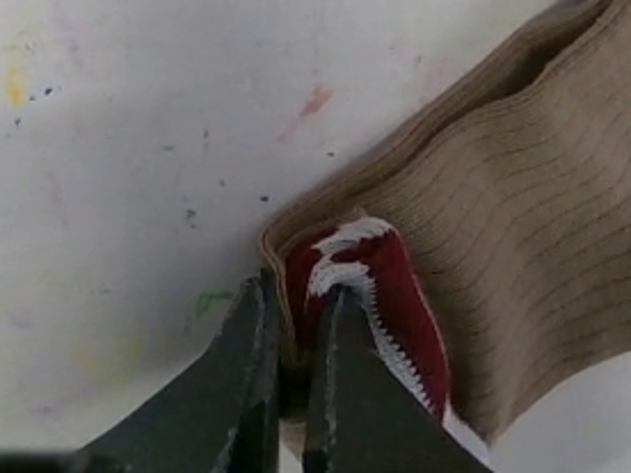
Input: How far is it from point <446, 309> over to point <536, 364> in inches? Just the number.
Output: 1.4
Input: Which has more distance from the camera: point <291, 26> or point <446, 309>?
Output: point <446, 309>
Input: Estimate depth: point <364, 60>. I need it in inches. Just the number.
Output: 5.9
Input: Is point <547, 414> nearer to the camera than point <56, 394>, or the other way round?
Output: point <56, 394>
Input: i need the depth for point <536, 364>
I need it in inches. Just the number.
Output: 8.1
